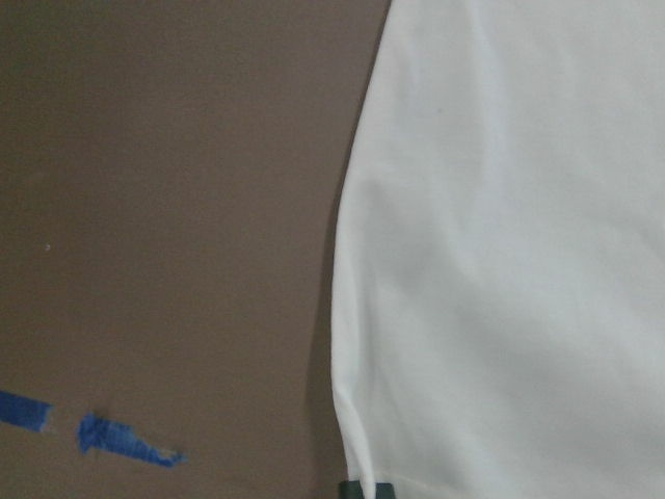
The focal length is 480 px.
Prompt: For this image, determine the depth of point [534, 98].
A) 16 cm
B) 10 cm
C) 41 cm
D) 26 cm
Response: A

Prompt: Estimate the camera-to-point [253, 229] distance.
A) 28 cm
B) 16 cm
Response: B

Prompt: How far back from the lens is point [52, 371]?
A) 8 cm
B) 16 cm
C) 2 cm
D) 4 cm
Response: B

